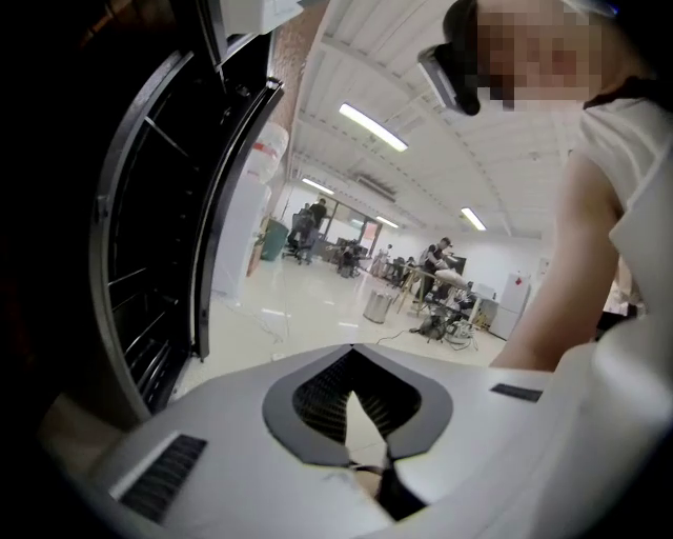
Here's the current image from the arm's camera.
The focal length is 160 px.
1. What distance is there between the metal bin at [379, 306] and the point at [378, 310]?
Looks like 4 cm.
2. how far away is the point at [453, 162] from the camera in this shot
Looks like 237 cm.
3. Compute the depth of the metal bin at [379, 306] in camera coordinates.
The camera is 172 cm from the metal bin at [379, 306].
4. Depth comparison between the point at [440, 320] and the point at [343, 126]: which is farther?
Probably the point at [343, 126].
5. camera-to-point at [378, 310] minus camera-to-point at [208, 254]?
Approximately 134 cm.
6. From the camera, how far is the point at [225, 182]?
The camera is 35 cm from the point at [225, 182].
7. What is the depth value of the point at [455, 143]?
It's roughly 193 cm from the lens.
